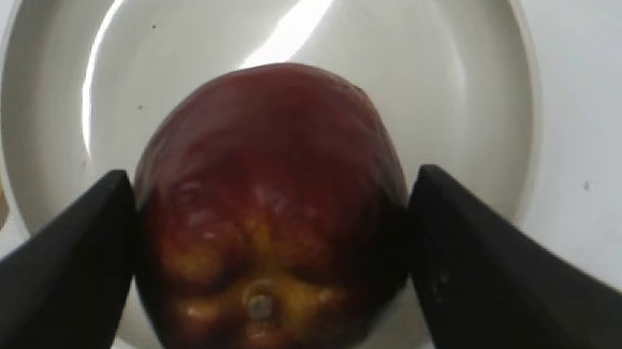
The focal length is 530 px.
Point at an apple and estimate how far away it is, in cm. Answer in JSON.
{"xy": [271, 208], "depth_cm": 9.4}
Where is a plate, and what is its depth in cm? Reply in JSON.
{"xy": [450, 47], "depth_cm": 20.6}
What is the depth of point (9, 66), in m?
0.212
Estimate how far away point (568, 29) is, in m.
0.207
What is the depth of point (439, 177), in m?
0.110
